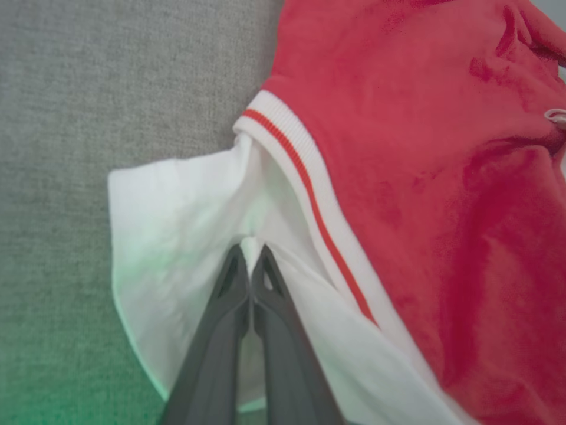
Question: What is the depth value of pixel (290, 208)?
Answer: Its depth is about 10.9 cm.

Question: Give the depth of pixel (216, 137) relative to the camera.
Answer: It's 10.8 cm away.

Question: Which is the more distant of pixel (313, 126) and pixel (82, 227)?
Answer: Pixel (313, 126) is the farther one.

Question: Range to pixel (262, 97)?
Answer: It's about 11.1 cm away.

